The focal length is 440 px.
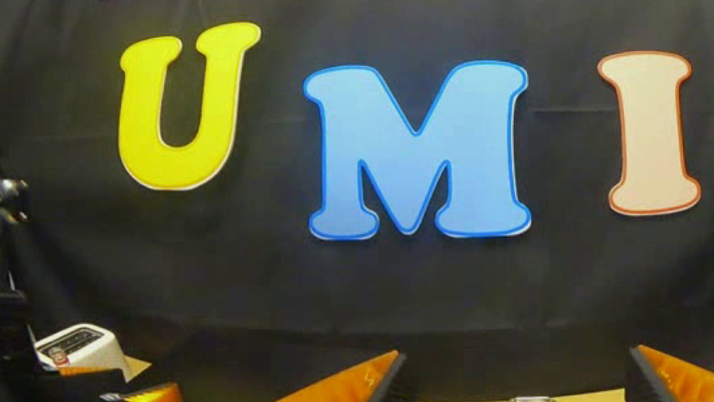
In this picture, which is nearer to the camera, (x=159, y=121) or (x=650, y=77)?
(x=650, y=77)

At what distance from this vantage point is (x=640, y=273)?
0.547 meters

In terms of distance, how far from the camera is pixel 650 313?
1.811 ft

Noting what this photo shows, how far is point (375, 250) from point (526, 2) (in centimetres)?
48.9

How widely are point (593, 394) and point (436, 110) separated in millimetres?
604

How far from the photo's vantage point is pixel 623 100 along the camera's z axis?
0.532 m

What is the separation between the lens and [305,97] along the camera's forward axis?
64.7cm

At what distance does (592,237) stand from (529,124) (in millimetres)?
215

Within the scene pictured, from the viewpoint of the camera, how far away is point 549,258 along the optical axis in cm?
58.6

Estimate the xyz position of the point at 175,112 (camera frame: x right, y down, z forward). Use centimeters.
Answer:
(-33.4, -16.3, 70.6)

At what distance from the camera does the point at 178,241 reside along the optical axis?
0.733m

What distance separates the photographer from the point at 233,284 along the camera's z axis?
71.1 cm

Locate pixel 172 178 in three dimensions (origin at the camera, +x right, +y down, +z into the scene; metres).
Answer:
(-0.333, -0.038, 0.715)

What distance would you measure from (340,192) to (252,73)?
26.5 centimetres

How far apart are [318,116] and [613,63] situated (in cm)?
46.0

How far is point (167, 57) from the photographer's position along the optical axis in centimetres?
70.0

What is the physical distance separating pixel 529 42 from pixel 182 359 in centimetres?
88.9

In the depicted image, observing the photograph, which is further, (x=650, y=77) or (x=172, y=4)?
(x=172, y=4)

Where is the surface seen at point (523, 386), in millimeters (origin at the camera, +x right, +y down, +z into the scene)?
(251, 359, 623)

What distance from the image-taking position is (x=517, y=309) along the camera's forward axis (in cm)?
60.7
